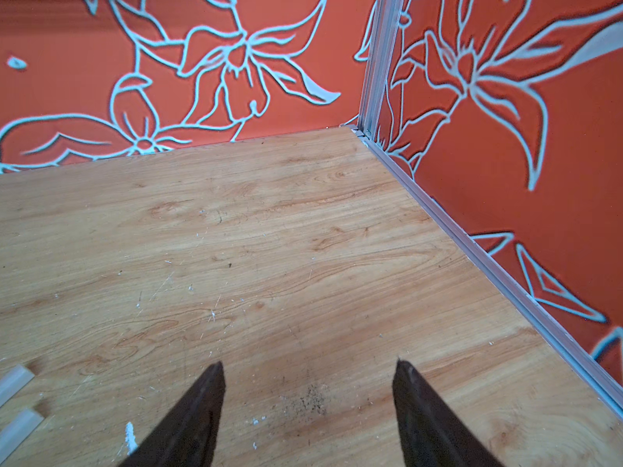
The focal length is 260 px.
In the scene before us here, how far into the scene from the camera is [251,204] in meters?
0.383

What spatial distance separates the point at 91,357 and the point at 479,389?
1.137 feet

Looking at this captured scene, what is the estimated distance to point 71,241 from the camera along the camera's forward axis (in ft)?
1.059

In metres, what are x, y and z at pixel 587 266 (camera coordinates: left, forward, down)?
(-0.304, 0.291, 0.034)

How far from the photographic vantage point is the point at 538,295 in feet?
1.139

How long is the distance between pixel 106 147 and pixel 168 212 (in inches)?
9.01

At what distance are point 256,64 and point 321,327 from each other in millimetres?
435

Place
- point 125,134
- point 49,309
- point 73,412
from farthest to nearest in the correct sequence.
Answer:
point 125,134
point 49,309
point 73,412

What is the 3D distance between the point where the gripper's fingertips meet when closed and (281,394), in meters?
0.153

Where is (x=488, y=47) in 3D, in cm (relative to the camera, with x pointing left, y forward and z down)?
(-22.8, 33.2, -22.5)

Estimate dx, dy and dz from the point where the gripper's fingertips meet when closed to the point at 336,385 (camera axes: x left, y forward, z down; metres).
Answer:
(-0.023, 0.135, 0.076)

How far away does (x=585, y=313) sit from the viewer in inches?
11.96

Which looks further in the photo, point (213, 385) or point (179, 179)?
point (179, 179)

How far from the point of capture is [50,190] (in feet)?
1.259

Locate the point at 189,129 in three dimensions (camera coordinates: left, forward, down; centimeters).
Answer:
(23.3, 49.2, -18.7)

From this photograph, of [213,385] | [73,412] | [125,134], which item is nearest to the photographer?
[213,385]

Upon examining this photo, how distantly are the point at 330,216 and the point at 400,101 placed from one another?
29.8 centimetres

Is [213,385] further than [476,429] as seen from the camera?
No

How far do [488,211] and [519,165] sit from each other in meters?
0.074

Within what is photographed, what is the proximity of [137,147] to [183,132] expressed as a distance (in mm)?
87

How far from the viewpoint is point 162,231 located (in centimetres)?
34.1

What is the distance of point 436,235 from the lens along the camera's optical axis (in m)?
0.356

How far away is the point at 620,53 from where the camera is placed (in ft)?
0.758

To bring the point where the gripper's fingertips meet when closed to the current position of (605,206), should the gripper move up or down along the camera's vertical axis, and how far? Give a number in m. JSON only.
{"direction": "up", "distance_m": 0.074}

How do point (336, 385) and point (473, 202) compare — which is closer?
point (336, 385)

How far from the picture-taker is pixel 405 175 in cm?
53.3

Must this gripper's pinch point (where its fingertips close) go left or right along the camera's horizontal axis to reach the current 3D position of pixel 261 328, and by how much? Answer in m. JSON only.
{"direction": "left", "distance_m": 0.048}
